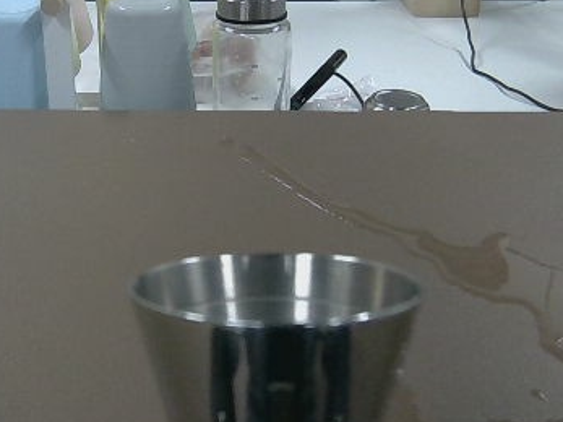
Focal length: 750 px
range to the spot at 555,221: 39.7 cm
the spot at 148,331 range from camera: 18.1 cm
nearer to lens (the spot at 64,281 / the spot at 388,127): the spot at 64,281
depth at the spot at 159,39: 52.2 cm
the spot at 537,265 depth: 36.1 cm
sensor-to-spot at 80,15 distance: 66.2 cm
real distance the spot at 159,39 to the spot at 64,281: 24.5 cm
